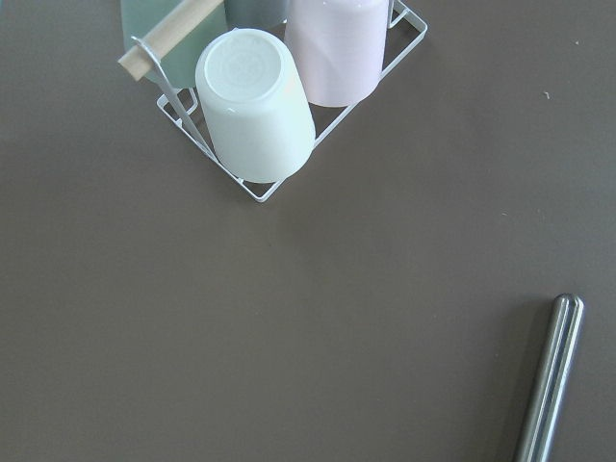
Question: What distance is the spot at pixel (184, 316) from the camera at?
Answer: about 39.5 cm

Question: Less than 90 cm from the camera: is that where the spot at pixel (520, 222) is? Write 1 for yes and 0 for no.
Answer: 1

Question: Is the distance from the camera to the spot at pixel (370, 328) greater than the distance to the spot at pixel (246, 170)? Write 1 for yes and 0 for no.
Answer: 1

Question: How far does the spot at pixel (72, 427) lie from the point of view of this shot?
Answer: about 38.1 cm

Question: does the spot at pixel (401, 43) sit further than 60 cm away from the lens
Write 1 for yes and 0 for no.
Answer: 0

